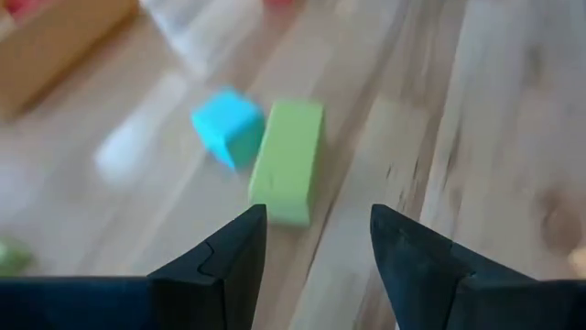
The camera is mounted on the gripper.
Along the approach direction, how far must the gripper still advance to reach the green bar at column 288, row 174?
Roughly 0.037 metres.
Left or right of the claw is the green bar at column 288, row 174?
Left, I think.
